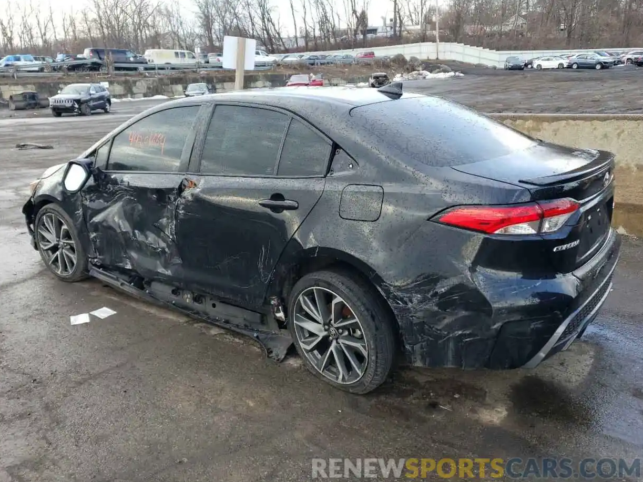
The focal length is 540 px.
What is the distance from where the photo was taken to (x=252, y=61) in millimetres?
9421

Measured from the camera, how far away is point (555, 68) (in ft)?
175

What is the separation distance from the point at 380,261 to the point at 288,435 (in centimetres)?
106

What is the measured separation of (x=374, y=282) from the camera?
293cm

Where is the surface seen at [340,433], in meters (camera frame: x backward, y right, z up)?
(-2.88, 0.10, -1.04)

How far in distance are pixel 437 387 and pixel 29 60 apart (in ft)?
214

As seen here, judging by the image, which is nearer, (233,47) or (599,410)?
(599,410)

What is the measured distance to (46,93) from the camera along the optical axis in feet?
126

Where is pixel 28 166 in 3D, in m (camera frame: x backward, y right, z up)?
(-12.65, -6.87, 1.75)

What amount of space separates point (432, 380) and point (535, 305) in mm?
976

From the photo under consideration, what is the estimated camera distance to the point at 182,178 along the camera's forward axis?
12.5 ft

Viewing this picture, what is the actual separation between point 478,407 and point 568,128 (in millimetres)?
4225

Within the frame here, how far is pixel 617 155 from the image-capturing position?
585cm

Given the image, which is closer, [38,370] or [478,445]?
[478,445]

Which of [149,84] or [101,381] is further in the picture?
[149,84]

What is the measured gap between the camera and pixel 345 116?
10.6 ft

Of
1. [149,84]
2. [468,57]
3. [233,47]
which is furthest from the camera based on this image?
[468,57]

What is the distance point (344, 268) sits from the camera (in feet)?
10.2

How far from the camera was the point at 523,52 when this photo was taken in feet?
220

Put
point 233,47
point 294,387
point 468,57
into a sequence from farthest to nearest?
point 468,57, point 233,47, point 294,387

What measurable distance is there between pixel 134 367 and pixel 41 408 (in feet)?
2.01

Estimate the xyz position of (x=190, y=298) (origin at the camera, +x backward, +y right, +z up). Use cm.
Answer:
(-402, -98, -43)

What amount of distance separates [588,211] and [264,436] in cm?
212
